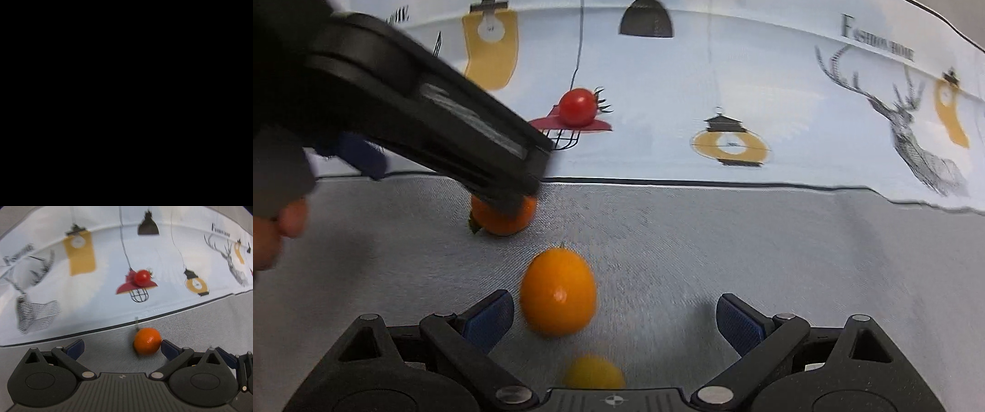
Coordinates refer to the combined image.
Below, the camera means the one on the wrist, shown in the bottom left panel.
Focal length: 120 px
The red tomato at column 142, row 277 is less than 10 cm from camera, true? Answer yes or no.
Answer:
No
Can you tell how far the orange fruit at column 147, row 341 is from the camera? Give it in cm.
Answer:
Approximately 14.6 cm.
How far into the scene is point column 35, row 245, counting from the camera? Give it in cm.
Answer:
Approximately 16.2 cm.
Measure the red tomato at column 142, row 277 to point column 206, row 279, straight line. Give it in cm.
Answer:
Around 17.2 cm, point to point.
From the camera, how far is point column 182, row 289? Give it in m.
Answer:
Looks like 0.217 m.
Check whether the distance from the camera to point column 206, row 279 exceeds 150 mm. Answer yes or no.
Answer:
Yes
